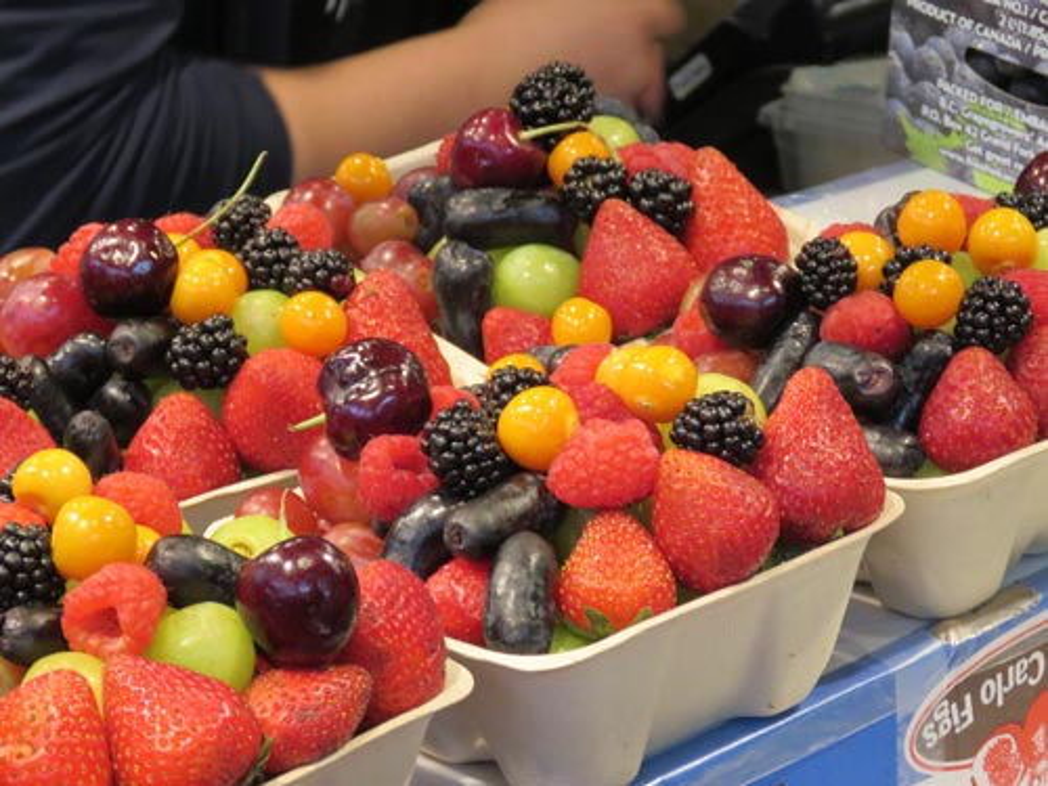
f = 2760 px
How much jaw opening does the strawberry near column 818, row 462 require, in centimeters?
2.8
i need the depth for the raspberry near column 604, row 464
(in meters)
0.631
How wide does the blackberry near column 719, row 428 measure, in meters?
0.021
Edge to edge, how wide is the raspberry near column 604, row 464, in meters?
0.021
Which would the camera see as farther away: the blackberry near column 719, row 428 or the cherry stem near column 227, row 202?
cherry stem
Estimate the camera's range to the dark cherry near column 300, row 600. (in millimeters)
585
